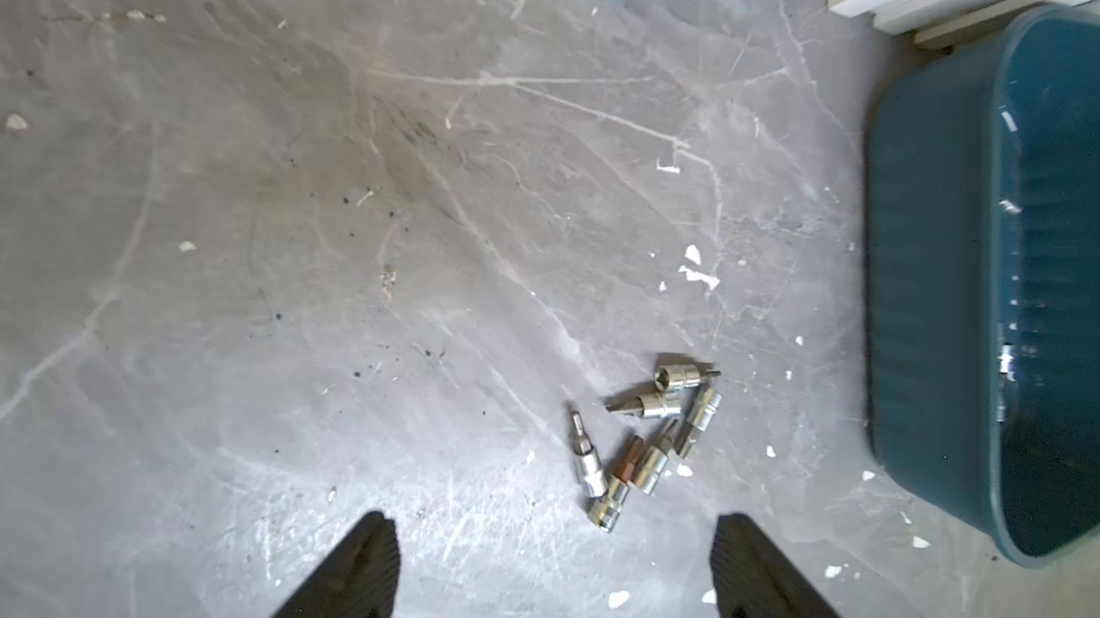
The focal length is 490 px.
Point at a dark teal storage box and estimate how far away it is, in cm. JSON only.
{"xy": [1015, 138], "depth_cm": 31.2}
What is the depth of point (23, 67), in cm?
13.4
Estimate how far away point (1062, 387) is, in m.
0.30
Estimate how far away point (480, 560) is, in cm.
19.2
